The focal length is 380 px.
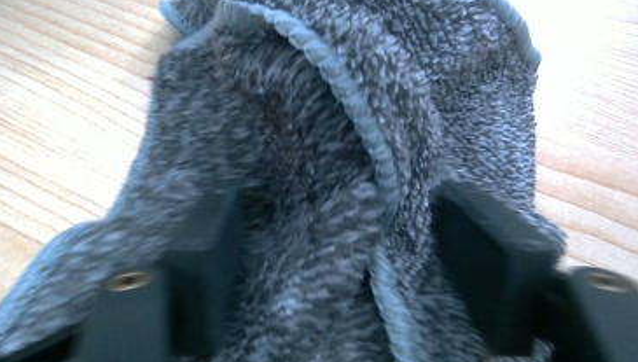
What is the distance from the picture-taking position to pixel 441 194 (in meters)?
0.09

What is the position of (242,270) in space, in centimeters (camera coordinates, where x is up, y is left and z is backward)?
(-2.1, 1.8, -9.0)

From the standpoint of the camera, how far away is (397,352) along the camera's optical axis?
0.274 ft

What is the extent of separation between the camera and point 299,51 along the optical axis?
3.69 inches

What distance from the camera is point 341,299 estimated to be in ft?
0.28

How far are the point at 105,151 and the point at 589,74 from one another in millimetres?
191

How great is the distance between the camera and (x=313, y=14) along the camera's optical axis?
99mm

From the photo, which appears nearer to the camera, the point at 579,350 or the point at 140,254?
the point at 579,350

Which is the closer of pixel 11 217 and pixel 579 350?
pixel 579 350

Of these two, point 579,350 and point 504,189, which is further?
point 504,189

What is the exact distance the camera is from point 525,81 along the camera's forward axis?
0.463 ft

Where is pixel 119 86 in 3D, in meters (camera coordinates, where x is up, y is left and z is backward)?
(0.035, 0.073, -0.138)

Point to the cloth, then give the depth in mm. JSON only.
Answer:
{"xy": [334, 109], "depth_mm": 91}

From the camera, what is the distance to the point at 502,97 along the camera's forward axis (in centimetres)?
13.1

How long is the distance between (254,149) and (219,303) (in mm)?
44

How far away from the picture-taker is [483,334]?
0.252 feet

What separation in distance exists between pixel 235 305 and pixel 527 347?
6.0 cm
